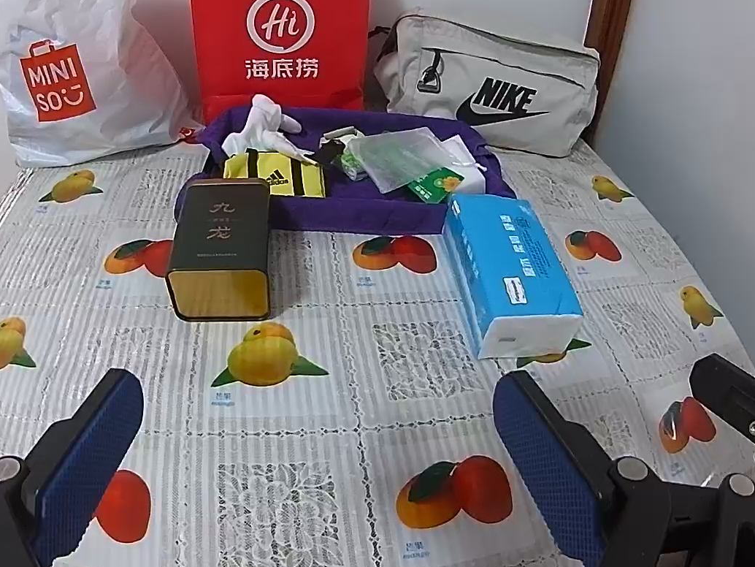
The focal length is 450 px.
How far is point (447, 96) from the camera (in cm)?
58.1
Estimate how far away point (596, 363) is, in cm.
33.9
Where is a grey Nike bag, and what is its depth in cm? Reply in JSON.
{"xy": [526, 92], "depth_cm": 56.5}
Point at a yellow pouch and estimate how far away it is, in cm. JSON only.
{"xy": [290, 178], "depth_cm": 47.8}
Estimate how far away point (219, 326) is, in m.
0.367
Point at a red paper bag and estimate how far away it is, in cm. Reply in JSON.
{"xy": [279, 3], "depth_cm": 49.6}
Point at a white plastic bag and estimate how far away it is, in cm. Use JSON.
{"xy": [88, 85], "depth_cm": 44.6}
